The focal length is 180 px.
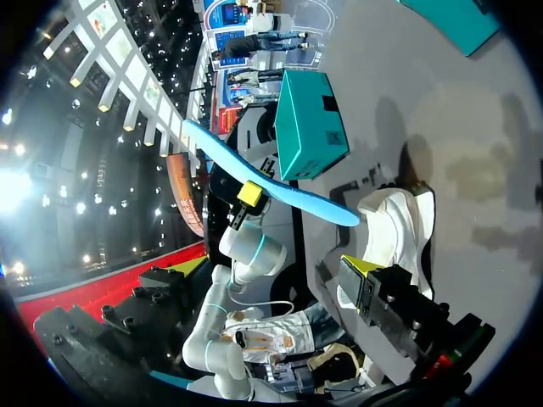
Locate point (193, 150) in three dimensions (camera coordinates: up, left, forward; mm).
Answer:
(1918, 3532, 7002)

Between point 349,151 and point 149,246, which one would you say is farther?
point 149,246

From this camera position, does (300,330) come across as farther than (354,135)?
Yes

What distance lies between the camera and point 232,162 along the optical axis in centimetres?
19.2

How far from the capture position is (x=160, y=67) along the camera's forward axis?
5.182m

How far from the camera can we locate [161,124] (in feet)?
19.761

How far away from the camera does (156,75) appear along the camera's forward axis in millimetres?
5132

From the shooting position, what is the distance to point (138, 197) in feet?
16.870

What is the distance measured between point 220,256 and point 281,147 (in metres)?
2.363

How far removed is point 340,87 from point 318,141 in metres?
0.187

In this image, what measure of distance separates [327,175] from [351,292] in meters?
0.578

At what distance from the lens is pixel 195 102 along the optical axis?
273.35 inches

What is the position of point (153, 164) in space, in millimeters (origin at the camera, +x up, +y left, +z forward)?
(1236, 4816, 5909)

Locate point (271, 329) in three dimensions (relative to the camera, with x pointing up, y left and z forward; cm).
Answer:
(-96.2, 2.5, 102.9)

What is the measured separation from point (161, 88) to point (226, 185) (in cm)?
849.2

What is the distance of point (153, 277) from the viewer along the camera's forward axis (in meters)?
0.064

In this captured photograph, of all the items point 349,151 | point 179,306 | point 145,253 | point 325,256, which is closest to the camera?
point 179,306

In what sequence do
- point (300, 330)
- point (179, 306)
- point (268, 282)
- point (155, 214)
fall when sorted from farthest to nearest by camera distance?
1. point (155, 214)
2. point (268, 282)
3. point (300, 330)
4. point (179, 306)

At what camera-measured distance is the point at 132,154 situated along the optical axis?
15.989ft

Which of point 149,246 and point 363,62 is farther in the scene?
point 149,246

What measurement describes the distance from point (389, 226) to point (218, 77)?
9198 millimetres

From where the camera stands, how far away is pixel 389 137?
288 millimetres

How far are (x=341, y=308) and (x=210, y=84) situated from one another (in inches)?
364.47
